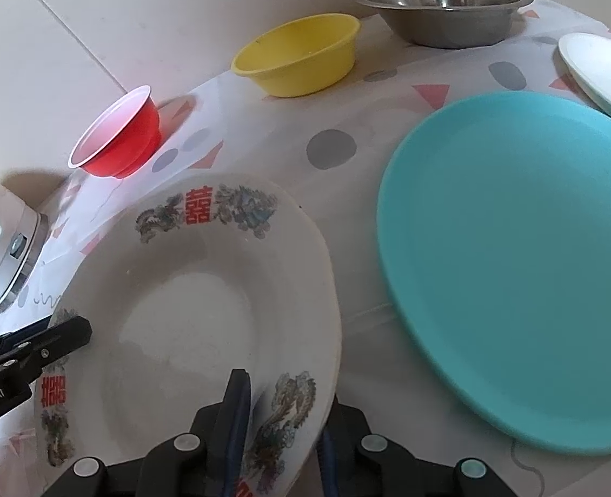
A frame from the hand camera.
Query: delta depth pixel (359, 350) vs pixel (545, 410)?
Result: by 0.044m
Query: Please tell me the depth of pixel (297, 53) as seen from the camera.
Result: Pixel (297, 53) sits about 0.317m away.
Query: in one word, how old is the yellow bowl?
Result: unknown
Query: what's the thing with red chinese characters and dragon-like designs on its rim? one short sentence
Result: it's a white plate with a decorated rim.
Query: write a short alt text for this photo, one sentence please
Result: a robot gripper by a tilted patterned plate, with other colorful dishes on a tablecloth.
